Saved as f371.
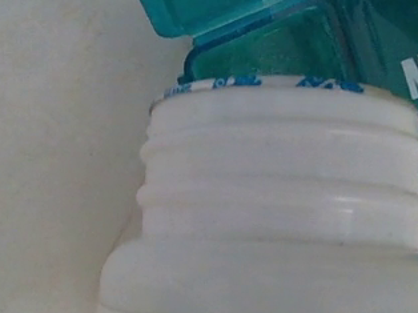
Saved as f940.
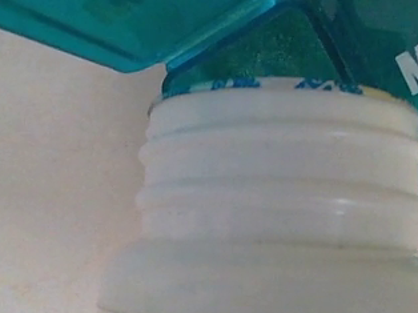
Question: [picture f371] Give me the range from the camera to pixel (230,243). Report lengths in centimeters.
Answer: 5.7cm.

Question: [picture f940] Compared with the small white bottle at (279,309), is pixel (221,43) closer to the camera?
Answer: No.

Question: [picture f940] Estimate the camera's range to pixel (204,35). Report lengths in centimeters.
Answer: 7.2cm.

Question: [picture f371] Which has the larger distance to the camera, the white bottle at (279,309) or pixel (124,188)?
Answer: Pixel (124,188).

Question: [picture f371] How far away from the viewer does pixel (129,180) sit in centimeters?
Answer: 11.1cm.

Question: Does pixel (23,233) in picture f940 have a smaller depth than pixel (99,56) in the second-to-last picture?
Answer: No.

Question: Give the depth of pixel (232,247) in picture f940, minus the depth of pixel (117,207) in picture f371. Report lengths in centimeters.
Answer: -5.2cm.

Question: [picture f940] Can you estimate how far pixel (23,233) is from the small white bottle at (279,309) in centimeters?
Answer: 8.8cm.

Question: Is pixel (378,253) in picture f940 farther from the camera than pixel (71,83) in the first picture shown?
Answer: No.

